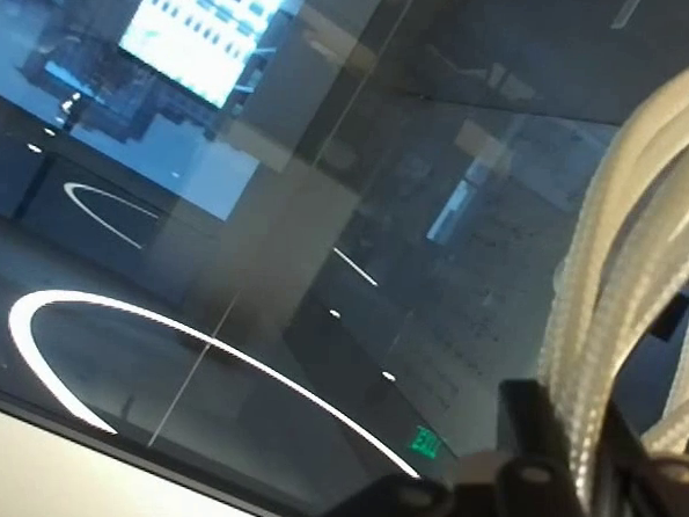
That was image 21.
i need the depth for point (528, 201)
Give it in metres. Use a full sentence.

The estimated depth of point (528, 201) from the camera is 2.95 metres.

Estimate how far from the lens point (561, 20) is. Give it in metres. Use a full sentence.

The range from the camera to point (561, 20) is 2.97 metres.

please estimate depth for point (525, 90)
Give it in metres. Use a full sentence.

The estimated depth of point (525, 90) from the camera is 3.05 metres.

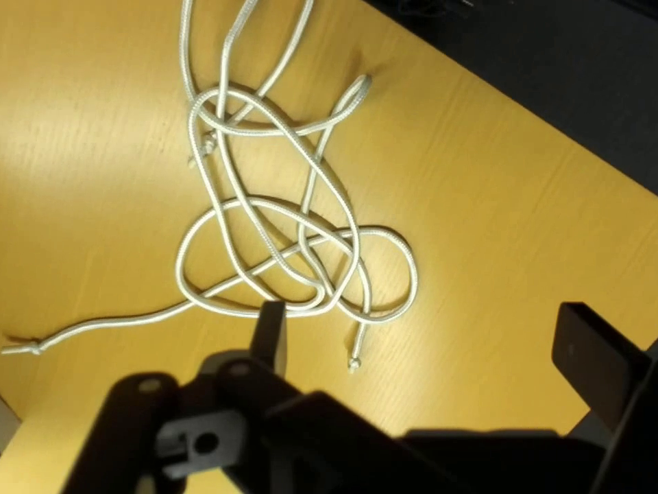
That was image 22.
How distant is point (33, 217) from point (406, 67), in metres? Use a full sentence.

The straight-line distance between point (406, 67) and point (33, 217) is 0.31 metres.

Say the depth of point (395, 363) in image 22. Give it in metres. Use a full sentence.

The camera depth at point (395, 363) in image 22 is 0.45 metres.

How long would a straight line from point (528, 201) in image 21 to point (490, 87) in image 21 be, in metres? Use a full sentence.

A string stretched from point (528, 201) in image 21 to point (490, 87) in image 21 would measure 0.48 metres.

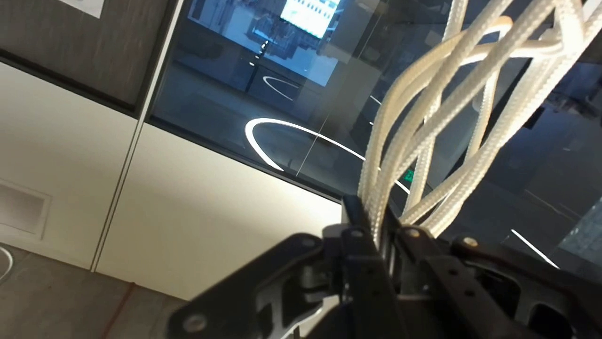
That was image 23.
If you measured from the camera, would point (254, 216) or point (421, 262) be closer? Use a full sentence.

Of point (254, 216) and point (421, 262), the camera is closer to point (421, 262).

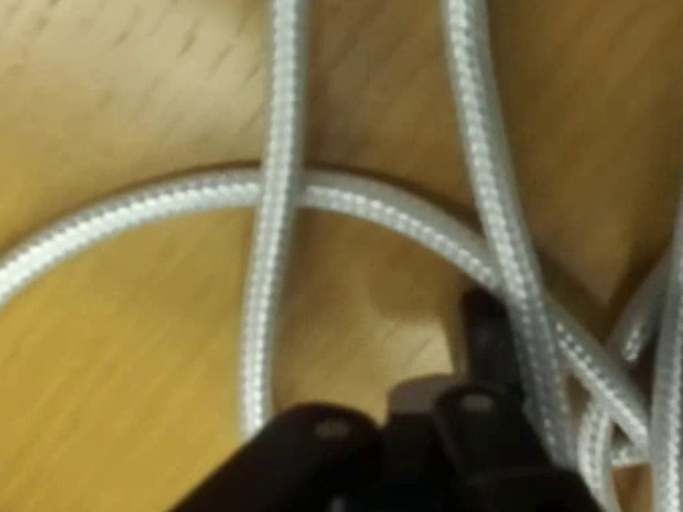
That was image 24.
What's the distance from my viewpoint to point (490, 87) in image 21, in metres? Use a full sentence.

The camera sees point (490, 87) in image 21 at a depth of 3.14 metres.

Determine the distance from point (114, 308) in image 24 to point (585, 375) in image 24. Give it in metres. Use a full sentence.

Going straight from point (114, 308) in image 24 to point (585, 375) in image 24 covers 0.08 metres.

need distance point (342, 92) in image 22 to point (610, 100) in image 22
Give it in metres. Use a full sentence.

Measured point to point, point (342, 92) in image 22 and point (610, 100) in image 22 are 0.85 metres apart.

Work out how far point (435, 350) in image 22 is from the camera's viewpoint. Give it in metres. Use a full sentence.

The distance between the camera and point (435, 350) in image 22 comes out to 0.45 metres.

